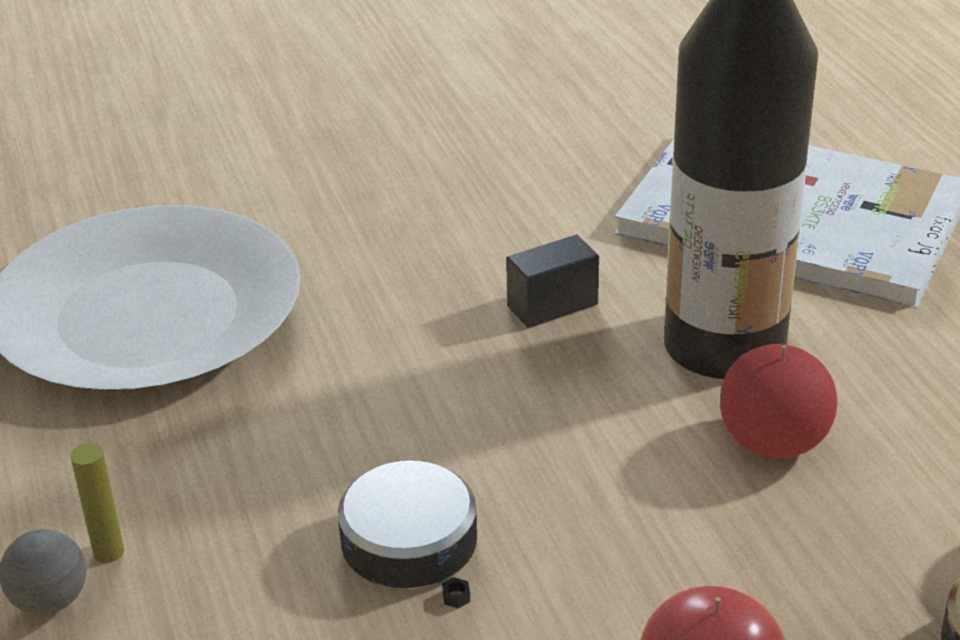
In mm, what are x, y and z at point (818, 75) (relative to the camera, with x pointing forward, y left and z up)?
(1497, -307, 222)

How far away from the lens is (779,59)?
101.2cm

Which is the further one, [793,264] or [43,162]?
[43,162]

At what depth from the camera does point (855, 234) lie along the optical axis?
4.137 feet

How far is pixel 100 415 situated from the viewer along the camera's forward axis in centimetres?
113.8

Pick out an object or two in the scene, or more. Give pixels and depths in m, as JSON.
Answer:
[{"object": "nut", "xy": [454, 587], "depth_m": 0.995}, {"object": "can", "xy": [408, 525], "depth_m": 0.994}]

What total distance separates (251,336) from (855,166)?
513mm

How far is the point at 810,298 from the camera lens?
1.226 meters

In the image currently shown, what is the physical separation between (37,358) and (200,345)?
0.114m

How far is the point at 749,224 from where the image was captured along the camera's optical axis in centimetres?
107.4

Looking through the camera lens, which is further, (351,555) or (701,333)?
(701,333)

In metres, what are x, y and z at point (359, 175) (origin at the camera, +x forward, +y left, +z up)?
(1.380, 0.101, 0.121)

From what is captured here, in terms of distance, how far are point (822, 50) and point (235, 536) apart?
0.787 meters

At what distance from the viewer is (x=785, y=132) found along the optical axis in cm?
103.9

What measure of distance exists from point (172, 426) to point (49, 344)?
132mm

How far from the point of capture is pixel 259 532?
1.042m

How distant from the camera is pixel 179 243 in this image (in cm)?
128.8

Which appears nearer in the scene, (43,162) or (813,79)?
(813,79)
